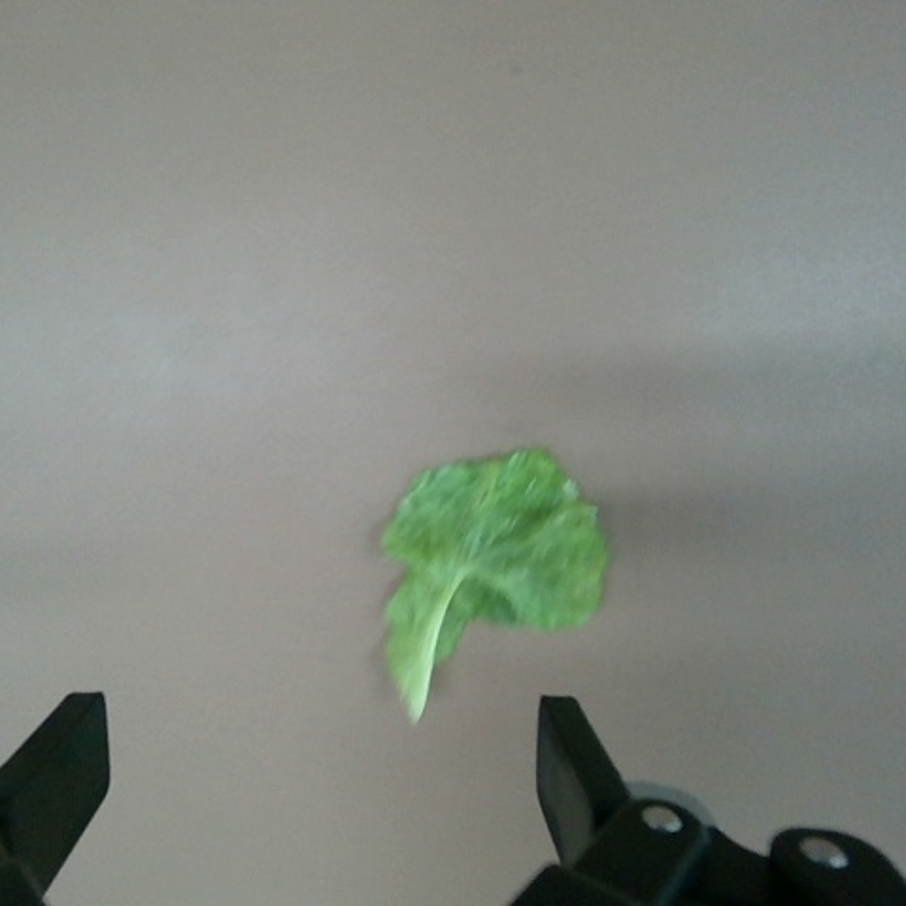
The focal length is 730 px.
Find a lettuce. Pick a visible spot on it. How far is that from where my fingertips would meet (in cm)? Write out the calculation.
Where the fingertips would meet: pixel (322, 737), depth: about 16.4 cm
Lettuce: pixel (501, 559), depth: about 43.4 cm
Ahead = object depth - fingertip depth = 43.4 - 16.4 = 27.0 cm
Right of the fingertips: about 8.9 cm
Down from the fingertips: about -0.4 cm
Total distance = sqrt(ahead^2 + right^2 + down^2) = sqrt(27.0^2 + 8.9^2 + (-0.4)^2) = 28.4 cm
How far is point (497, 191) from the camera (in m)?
0.423
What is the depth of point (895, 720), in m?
0.444
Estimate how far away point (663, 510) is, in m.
0.439
